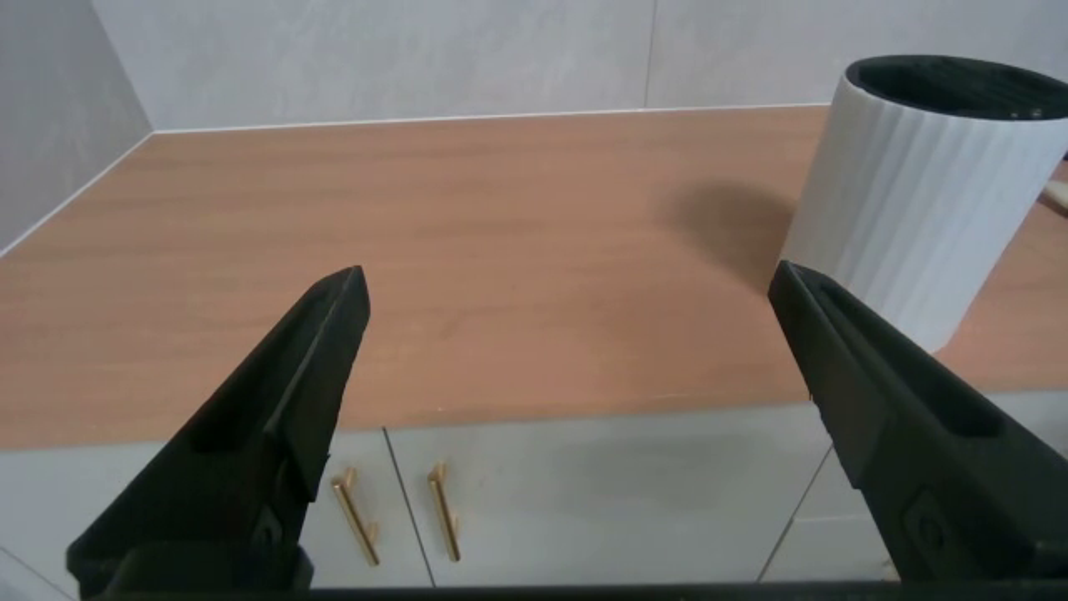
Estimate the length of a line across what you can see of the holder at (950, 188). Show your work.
True span ≈ 14.1 cm
Edge pixels: (830, 114), (1017, 229)
Span in pixels = √((1017 - 830)² + (229 - 114)²) = 220 px
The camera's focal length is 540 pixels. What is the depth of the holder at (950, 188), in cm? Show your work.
Depth = focal length × true span / span in pixels = 540 × 14.1 / 220 = 34.6 cm
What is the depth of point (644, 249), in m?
0.557
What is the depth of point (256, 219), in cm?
61.9
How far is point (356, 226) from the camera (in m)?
0.603
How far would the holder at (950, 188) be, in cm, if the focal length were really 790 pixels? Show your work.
Depth = focal length × true span / span in pixels = 790 × 14.1 / 220 = 50.6 cm
